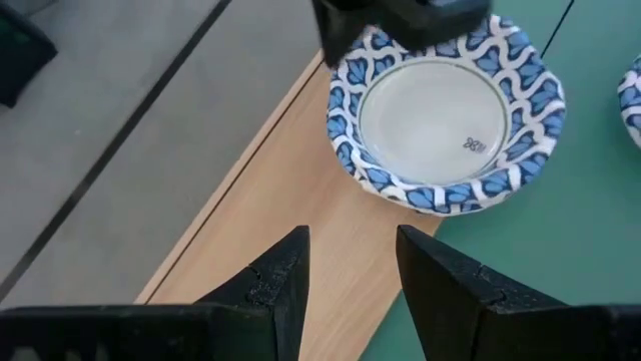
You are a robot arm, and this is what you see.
**Question:** So, is the white bowl at pixel (447, 114) currently right of my fingers? (yes/no)
**Answer:** Yes

**Question:** Seen from the wrist camera, is moving the bare plank at pixel (331, 231) toward the white bowl at pixel (447, 114) a move to the right or to the left?
**Answer:** right

**Question:** quick one: in the image, would the white bowl at pixel (447, 114) go down or up to get to the bare plank at pixel (331, 231)?
**Answer:** down

